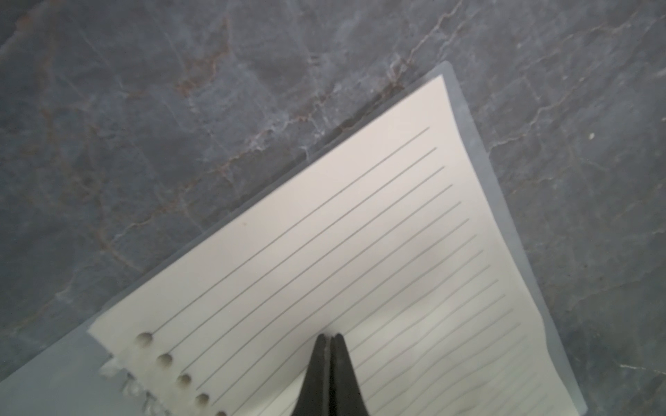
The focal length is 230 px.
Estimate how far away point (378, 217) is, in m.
0.094
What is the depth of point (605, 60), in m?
0.106
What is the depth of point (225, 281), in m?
0.086
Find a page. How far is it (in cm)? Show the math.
Location: (371, 253)
Edge pixels: (152, 393), (506, 246)
Size in the image = sqrt((506 - 152)**2 + (393 - 246)**2) = 383 px
Physical size ~ 15.9 cm
Distance = focal length * physical size / size in the image = 230 * 15.9 / 383 = 9.5 cm
